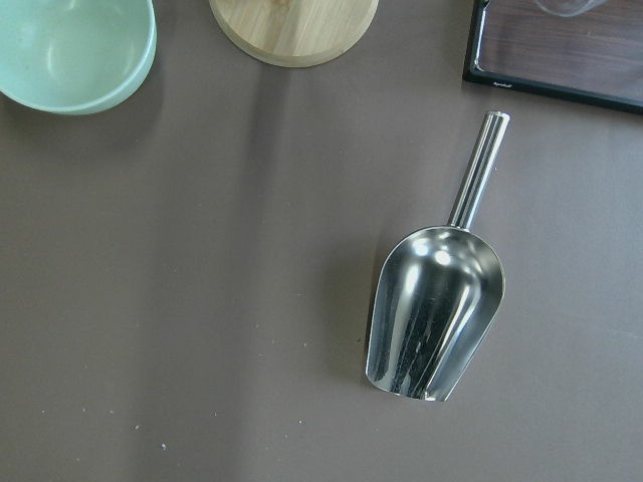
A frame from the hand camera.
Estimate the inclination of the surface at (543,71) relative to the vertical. 88°.
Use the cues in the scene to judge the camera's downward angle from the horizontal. 86°.
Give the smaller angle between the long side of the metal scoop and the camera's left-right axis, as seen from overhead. 74°.
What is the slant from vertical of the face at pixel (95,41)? 85°.
